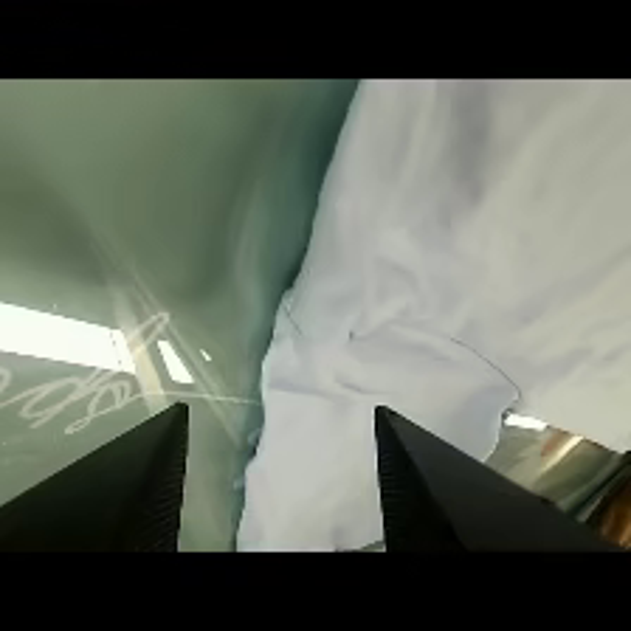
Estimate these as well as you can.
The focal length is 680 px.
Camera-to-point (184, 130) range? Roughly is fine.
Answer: Approx. 15 centimetres
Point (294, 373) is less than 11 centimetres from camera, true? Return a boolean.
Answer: False
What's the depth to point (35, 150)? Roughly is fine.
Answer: Approx. 14 centimetres
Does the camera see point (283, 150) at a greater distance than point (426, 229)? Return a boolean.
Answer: False
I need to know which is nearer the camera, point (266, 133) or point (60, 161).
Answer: Point (60, 161)
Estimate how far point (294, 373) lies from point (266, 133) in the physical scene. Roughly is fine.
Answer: Approx. 10 centimetres
